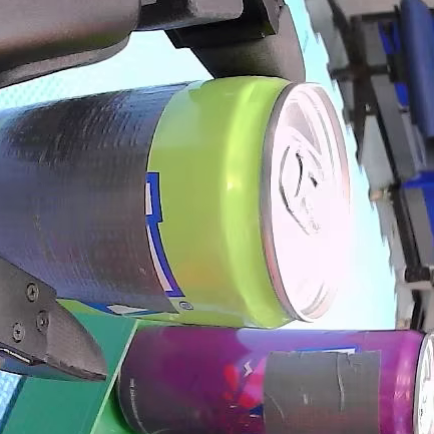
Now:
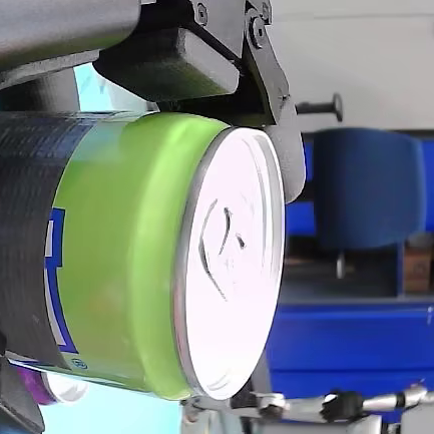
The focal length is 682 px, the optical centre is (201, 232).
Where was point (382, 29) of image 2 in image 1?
out of view
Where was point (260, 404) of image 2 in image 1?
[433, 277]
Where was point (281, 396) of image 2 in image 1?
out of view
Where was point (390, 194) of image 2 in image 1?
out of view
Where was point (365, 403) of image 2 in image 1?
out of view
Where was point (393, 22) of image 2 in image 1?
out of view
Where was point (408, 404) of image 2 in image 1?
out of view
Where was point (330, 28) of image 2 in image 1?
out of view
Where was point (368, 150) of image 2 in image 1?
out of view
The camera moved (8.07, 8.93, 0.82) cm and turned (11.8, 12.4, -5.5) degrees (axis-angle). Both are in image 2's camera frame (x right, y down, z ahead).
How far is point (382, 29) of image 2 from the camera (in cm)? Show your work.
Same point in image 1: out of view, so can't triangulate
Estimated depth ≈ 230.4 cm
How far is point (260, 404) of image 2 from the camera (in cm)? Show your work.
Same point in image 1: (433, 277)
Lens distortion: too large to triangulate
Estimated depth ≈ 237.2 cm
